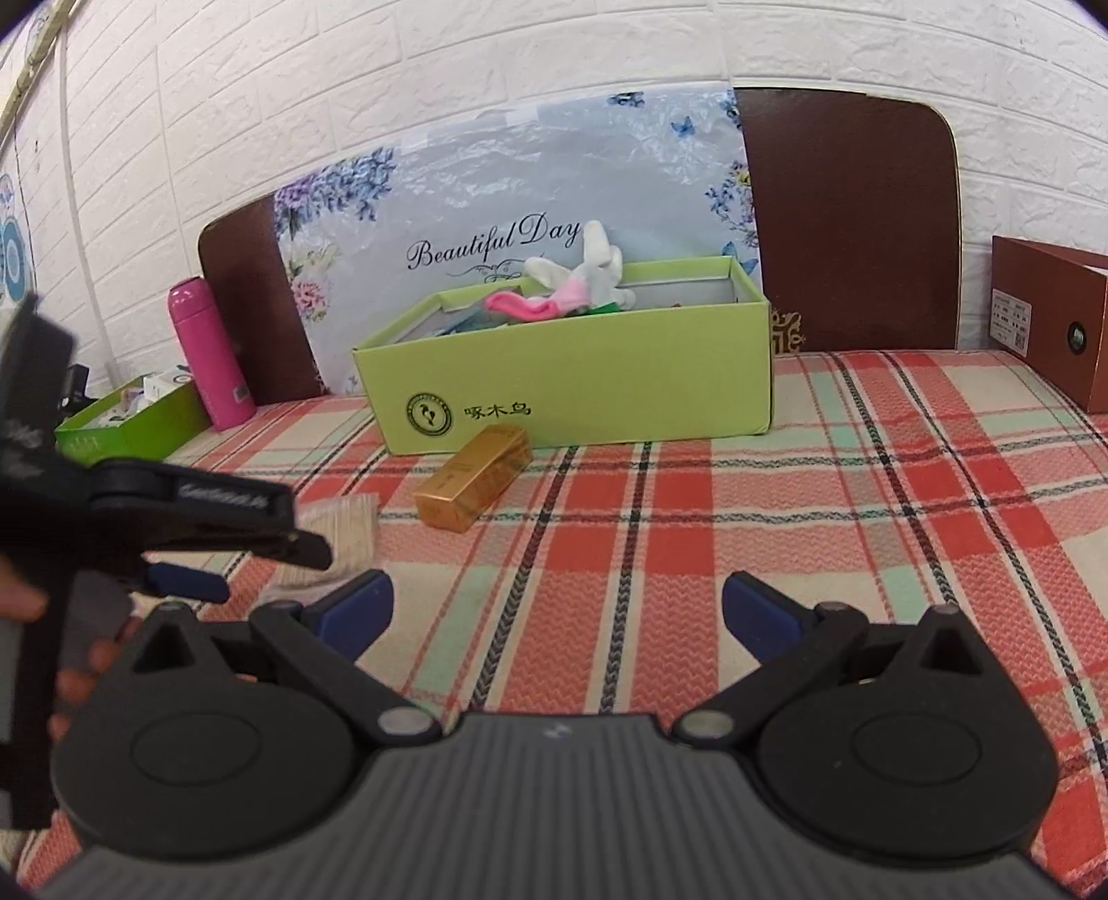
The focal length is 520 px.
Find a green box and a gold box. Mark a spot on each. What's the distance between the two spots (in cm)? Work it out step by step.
Green box: at (574, 381), depth ~ 32.0 cm
Gold box: at (478, 477), depth ~ 29.4 cm
Offset across the image ~ 8.1 cm
Depth offset = 32.0 - 29.4 = 2.6 cm
Distance = sqrt(offset across the image**2 + depth offset**2) = sqrt(8.1**2 + 2.6**2) = 8.5 cm
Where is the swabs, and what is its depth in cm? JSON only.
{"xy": [343, 529], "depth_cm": 29.9}
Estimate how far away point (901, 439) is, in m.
0.280
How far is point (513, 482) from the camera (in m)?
0.322
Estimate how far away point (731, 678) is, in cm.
17.5
